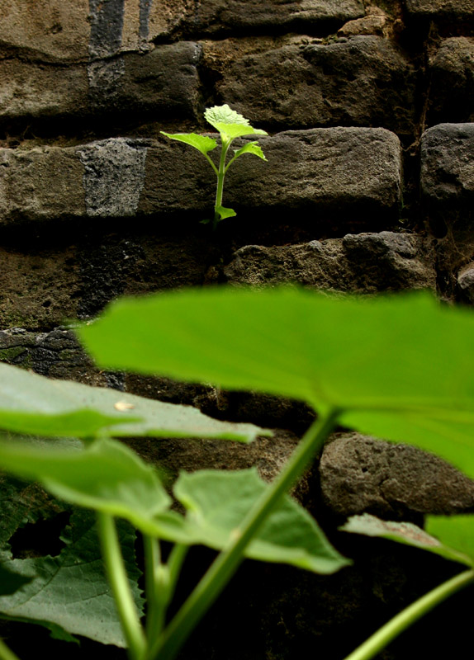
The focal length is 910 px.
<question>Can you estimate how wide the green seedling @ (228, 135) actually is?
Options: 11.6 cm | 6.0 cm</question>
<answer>11.6 cm</answer>
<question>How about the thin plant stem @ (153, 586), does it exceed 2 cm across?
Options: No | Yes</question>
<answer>No</answer>
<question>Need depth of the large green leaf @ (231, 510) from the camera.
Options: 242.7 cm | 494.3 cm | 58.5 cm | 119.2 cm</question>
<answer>58.5 cm</answer>
